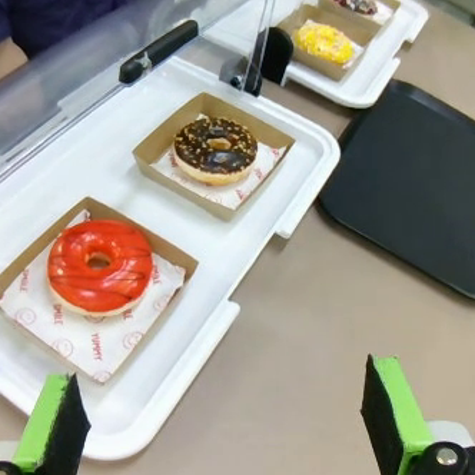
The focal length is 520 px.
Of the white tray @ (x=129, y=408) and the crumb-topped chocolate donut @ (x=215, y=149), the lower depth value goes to the white tray.
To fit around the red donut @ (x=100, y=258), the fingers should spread 93 millimetres.
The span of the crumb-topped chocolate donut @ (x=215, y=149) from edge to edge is 92 millimetres.
